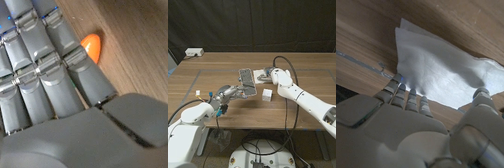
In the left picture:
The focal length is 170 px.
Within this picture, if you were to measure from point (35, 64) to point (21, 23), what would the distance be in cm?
2.6

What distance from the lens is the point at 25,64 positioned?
0.097 m

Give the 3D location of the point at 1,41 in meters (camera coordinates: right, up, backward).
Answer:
(-0.053, 0.027, -0.102)

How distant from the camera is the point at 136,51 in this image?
0.755ft

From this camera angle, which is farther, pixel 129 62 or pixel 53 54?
pixel 129 62

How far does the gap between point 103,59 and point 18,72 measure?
0.612ft

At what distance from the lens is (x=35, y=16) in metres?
0.101

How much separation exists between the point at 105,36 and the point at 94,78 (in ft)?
0.543

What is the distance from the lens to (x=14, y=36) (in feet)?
0.328

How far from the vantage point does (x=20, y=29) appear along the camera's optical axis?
10.0 cm

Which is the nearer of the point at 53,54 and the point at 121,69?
the point at 53,54

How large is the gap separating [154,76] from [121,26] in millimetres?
63

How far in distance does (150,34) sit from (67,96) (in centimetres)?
15.0

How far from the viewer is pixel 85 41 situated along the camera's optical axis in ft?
0.798

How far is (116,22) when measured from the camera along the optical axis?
9.17 inches

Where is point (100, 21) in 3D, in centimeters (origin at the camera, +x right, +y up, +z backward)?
(1.9, 7.8, -24.9)

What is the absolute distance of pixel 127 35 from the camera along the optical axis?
23.0 centimetres

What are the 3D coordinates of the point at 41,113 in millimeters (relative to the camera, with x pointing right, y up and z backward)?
(-23, -15, -93)

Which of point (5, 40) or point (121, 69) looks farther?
point (121, 69)

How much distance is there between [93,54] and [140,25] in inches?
2.39

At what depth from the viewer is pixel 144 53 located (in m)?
0.224
